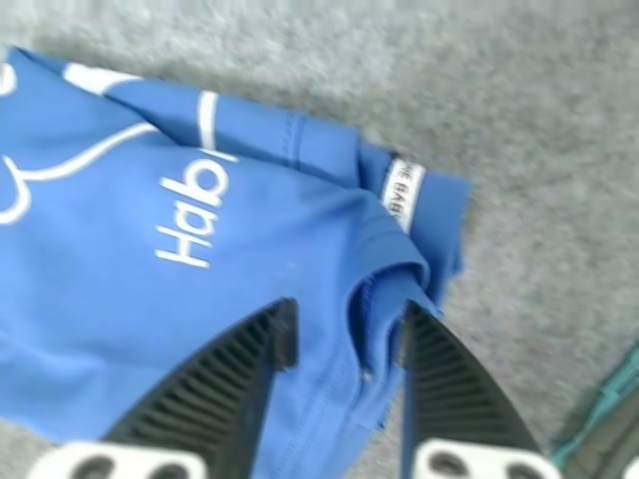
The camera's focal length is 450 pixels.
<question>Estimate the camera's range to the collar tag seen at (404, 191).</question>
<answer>Around 16.3 centimeters.</answer>
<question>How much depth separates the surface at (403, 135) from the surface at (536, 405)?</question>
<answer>Around 4.4 centimeters.</answer>
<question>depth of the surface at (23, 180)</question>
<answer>Around 14.6 centimeters.</answer>
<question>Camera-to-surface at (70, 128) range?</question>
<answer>Around 14.4 centimeters.</answer>
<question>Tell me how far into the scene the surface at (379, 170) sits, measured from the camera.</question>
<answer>Around 16.5 centimeters.</answer>
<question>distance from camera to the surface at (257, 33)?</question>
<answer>Around 16.1 centimeters.</answer>
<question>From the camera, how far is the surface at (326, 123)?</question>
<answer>Around 15.8 centimeters.</answer>
